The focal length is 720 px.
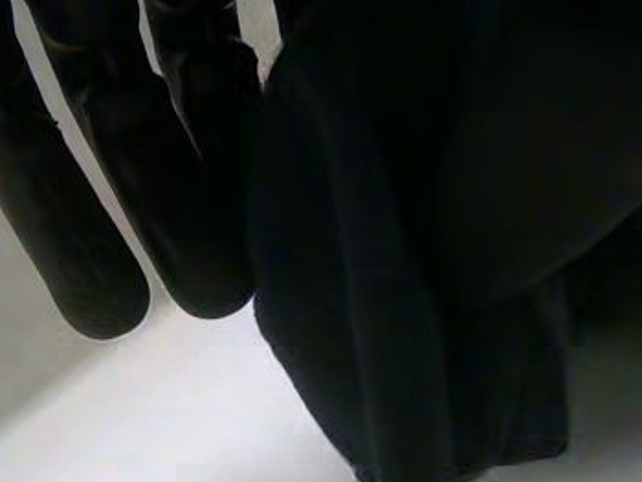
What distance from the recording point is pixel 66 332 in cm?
52.3

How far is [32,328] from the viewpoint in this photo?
50.9 cm

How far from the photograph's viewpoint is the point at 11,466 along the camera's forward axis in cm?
38.9

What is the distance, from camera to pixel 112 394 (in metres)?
0.412

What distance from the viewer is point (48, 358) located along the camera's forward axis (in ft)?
1.687

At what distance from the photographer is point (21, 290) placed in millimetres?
508
